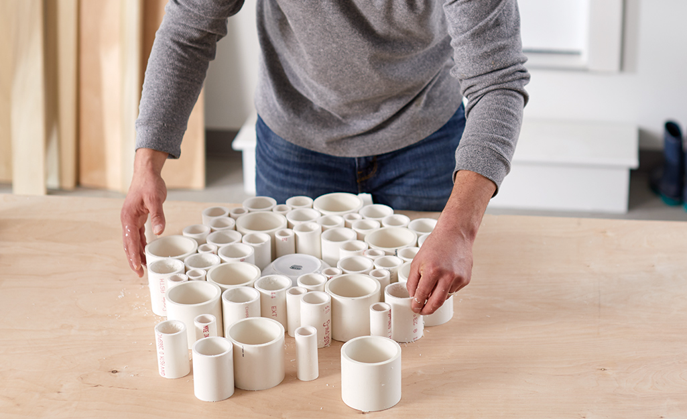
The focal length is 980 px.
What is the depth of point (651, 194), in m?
3.520
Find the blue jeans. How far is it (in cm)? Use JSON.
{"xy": [362, 174], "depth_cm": 191.4}
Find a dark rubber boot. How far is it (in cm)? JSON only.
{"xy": [670, 167], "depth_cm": 337.1}
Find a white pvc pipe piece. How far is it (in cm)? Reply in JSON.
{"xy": [371, 373], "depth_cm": 138.0}
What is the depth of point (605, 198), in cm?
330.6
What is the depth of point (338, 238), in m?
1.718
